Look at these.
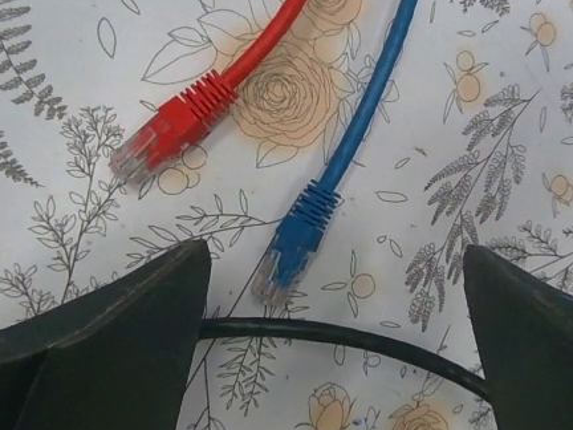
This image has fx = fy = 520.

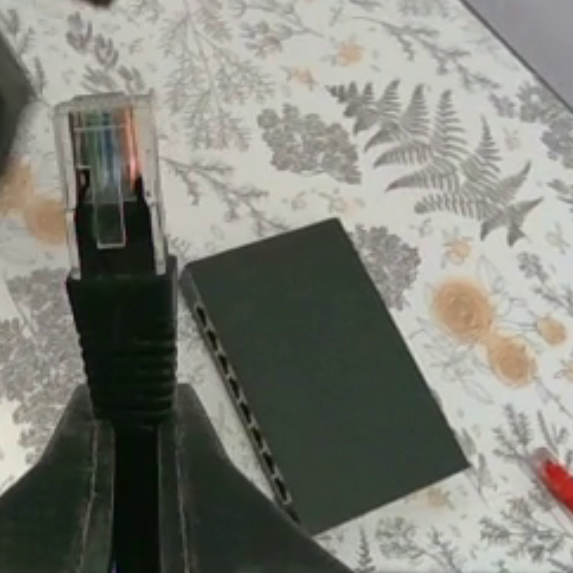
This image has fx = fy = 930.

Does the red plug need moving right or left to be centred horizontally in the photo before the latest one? right
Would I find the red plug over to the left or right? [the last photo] right
